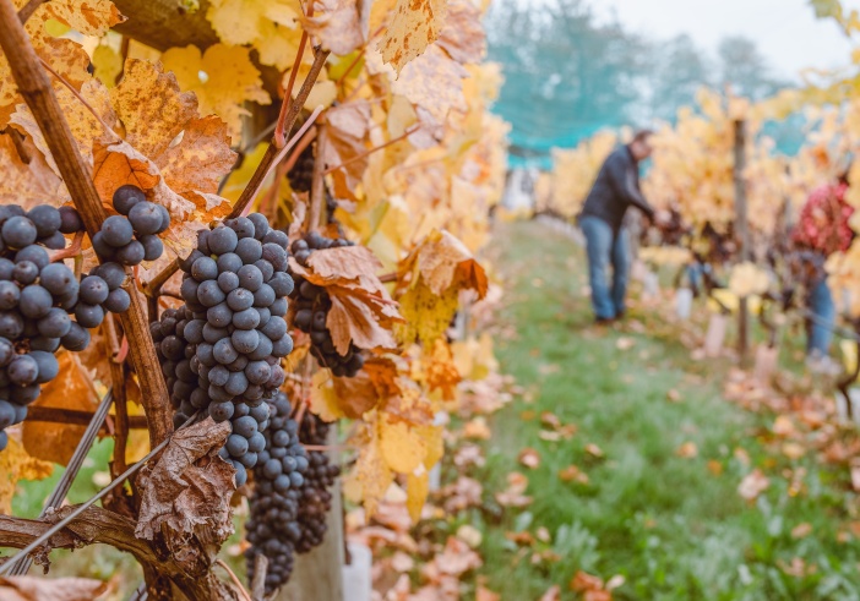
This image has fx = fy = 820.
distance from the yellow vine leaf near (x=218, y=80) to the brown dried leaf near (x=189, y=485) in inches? Approximately 15 inches
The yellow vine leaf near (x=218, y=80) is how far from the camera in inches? Approximately 28 inches
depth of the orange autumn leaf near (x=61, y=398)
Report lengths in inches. Approximately 25 inches
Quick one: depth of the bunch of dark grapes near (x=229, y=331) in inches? Approximately 18 inches
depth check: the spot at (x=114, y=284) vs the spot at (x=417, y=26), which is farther The spot at (x=417, y=26)
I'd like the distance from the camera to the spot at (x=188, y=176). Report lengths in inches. Approximately 19 inches
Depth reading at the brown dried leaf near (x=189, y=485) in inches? Approximately 18 inches
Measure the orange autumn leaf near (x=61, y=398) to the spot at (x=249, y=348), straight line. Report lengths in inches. Approximately 10 inches
